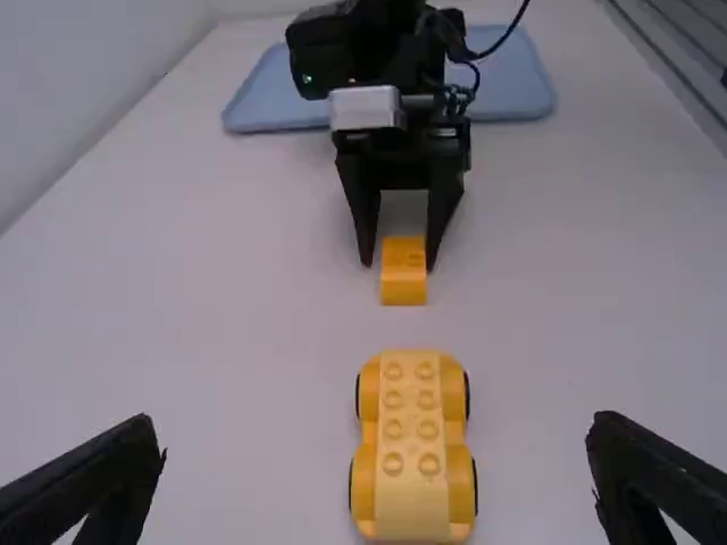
(1) Work out how much farther pixel (159, 329) lies from the camera than pixel (275, 505) does. Give it in inches. Roughly is fine. Don't use digits.
Solution: four inches
(2) Work out how much farther pixel (482, 284) lies from the camera than pixel (239, 475) does. Give it in inches. Roughly is fine. Don't use digits.
Solution: three inches
(3) Work out how much farther pixel (101, 231) lies from the camera than pixel (310, 284) does. Give it in inches. Roughly is fine. Don't use digits.
Solution: three inches
(4) what depth is pixel (28, 470) at
Give it in inches. Roughly is fine. Don't use digits.
Solution: ten inches
(5) Measure the straight-line distance from pixel (159, 329) to pixel (101, 231). Give it in inches. Roughly is fine. Don't use digits.
Solution: six inches
